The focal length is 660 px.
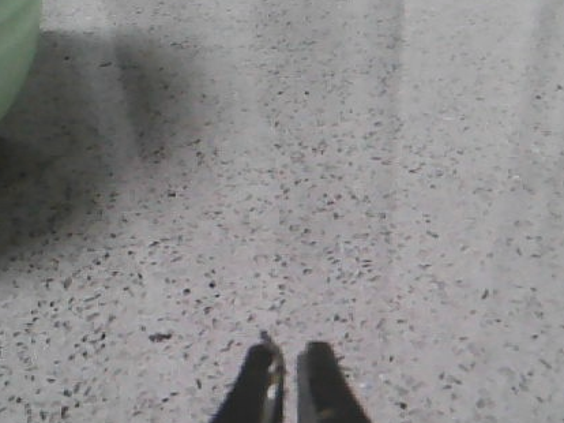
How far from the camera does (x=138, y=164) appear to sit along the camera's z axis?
248 millimetres

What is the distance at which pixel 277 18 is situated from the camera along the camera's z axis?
0.35 m

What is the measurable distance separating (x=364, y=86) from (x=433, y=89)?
0.096 feet

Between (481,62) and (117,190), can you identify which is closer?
(117,190)

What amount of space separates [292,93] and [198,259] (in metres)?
0.11

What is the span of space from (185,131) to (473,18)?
6.55 inches

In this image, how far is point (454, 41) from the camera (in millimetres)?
318

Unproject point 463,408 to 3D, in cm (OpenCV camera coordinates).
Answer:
(4.2, 4.5, 15.5)

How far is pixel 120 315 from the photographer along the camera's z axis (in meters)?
0.19

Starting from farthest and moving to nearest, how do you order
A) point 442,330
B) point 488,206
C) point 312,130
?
1. point 312,130
2. point 488,206
3. point 442,330

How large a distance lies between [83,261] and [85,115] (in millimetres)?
96

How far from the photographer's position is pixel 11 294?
195 millimetres

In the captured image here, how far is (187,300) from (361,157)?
0.09 meters

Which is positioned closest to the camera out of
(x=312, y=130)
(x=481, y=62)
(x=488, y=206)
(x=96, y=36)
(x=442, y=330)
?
(x=442, y=330)

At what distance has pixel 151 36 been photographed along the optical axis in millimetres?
345

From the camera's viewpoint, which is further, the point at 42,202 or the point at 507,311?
the point at 42,202

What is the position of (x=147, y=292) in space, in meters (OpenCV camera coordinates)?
(-0.039, 0.023, 0.192)

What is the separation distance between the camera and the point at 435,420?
153mm

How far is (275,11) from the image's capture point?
36.3 cm

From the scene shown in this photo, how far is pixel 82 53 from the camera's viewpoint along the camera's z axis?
332 millimetres

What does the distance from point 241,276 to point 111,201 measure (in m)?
0.06

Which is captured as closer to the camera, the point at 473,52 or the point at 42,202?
the point at 42,202

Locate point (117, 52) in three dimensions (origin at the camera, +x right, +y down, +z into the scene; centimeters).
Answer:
(-8.1, -7.9, 33.1)
